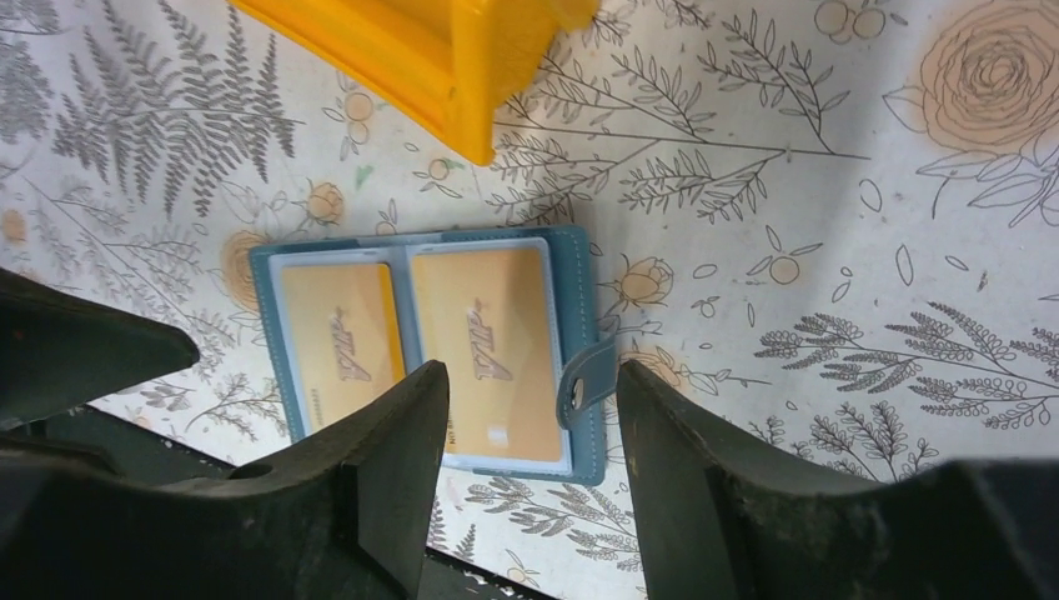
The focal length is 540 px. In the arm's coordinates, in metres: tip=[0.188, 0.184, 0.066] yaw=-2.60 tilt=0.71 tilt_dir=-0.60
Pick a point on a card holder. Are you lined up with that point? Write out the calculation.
Card holder: at (550, 349)
Spot straight below the gripper: (583, 322)
Error right in the image ≈ -0.012 m
Error up in the image ≈ -0.012 m
Image right, in the arm's axes = (cos(yaw), sin(yaw)) = (cos(-2.60), sin(-2.60)) = (-0.857, -0.516)
Image up, in the arm's axes = (-sin(yaw), cos(yaw)) = (0.516, -0.857)
Move = error right × image right + error up × image up = -0.012 × (-0.857, -0.516) + (-0.012) × (0.516, -0.857) = (0.004, 0.016) m
New position = tip + move = (0.188, 0.184) + (0.004, 0.016) = (0.192, 0.200) m
Length of the move = √(0.004² + 0.016²) = 0.016 m
Lined up (within 0.02 m)? 0.016 < 0.02, so yes
